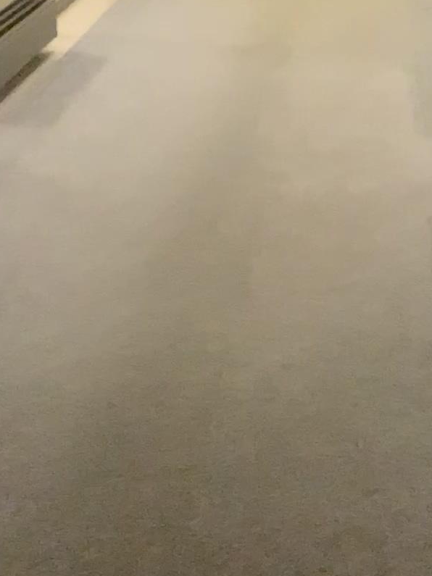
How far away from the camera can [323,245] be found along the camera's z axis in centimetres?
380

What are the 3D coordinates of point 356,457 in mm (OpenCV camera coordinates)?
(329, 396, 2707)

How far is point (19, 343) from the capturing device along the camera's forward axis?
10.7ft

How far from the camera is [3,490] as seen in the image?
103 inches

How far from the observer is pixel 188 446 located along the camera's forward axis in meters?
2.76

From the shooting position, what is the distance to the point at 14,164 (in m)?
4.54

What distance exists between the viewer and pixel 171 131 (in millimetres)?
4834

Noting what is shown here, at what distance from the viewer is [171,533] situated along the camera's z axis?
8.09 feet

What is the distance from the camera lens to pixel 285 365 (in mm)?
3100

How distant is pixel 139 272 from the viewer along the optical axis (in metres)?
3.65
